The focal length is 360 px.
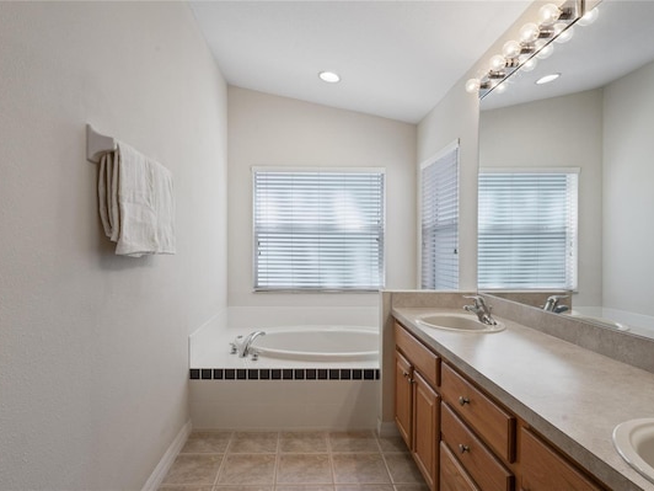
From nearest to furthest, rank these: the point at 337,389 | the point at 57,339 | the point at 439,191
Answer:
the point at 57,339 → the point at 337,389 → the point at 439,191

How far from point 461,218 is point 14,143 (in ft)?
8.01

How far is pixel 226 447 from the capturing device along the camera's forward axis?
2.21 meters

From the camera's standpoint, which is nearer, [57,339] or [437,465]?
[57,339]

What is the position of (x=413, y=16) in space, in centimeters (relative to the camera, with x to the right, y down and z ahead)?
(48, -127, 202)

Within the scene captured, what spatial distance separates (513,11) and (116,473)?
113 inches

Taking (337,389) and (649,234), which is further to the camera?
(337,389)

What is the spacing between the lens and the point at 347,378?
7.88ft

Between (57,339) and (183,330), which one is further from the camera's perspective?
(183,330)

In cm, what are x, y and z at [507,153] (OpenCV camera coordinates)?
(102, -52, 207)

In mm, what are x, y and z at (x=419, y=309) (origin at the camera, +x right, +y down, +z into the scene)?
(580, 401, 2287)

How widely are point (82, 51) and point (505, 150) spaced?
80.7 inches

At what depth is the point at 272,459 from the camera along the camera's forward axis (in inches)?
82.3

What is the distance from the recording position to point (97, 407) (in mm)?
1291

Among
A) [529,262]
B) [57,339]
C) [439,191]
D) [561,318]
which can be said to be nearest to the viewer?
[57,339]

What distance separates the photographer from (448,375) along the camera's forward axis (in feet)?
4.80

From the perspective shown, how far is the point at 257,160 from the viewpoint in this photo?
11.4 ft

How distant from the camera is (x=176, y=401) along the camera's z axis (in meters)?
2.12

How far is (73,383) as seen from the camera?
1.15 metres

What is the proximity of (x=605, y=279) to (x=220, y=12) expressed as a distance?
2.55 m

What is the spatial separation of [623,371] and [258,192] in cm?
297

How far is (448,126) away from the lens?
9.29ft

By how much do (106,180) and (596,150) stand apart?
1.91 metres
